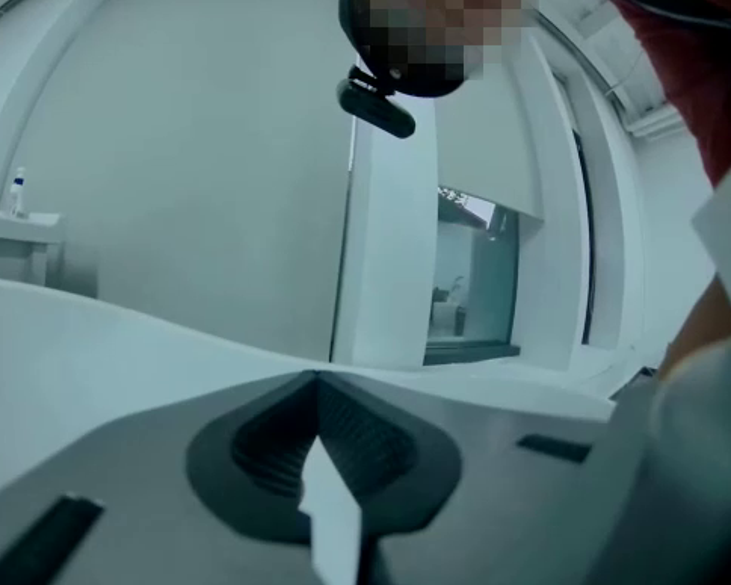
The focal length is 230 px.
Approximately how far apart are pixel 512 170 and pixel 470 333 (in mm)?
872

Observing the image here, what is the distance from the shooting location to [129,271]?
49.8 cm

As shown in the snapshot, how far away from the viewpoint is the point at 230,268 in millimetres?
624

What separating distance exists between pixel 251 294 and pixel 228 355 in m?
0.240

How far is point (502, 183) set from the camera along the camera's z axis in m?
0.959

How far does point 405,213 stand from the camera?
0.611 m

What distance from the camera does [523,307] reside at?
1.207 meters

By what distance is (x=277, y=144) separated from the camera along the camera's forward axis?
2.032ft

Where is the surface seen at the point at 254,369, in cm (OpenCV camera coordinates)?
(-25.7, 19.1, 49.5)

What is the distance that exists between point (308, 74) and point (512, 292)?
147.8cm

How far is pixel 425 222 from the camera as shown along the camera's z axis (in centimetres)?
63.3

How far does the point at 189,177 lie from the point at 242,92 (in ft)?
1.221

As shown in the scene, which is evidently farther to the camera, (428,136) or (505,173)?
(505,173)

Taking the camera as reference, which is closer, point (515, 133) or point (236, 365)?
point (236, 365)

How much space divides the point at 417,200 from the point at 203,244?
0.666 m

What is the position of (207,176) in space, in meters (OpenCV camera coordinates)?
(-0.496, -0.367, 0.555)

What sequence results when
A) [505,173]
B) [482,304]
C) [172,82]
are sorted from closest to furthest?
[172,82] → [505,173] → [482,304]

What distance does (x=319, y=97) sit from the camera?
0.642 m

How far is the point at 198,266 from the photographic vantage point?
0.587 metres

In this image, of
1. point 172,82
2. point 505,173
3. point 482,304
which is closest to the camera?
point 172,82

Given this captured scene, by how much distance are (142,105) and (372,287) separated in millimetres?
1054

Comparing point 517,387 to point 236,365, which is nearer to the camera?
point 236,365

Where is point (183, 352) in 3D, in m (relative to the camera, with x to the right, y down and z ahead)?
(-0.418, 0.158, 0.431)
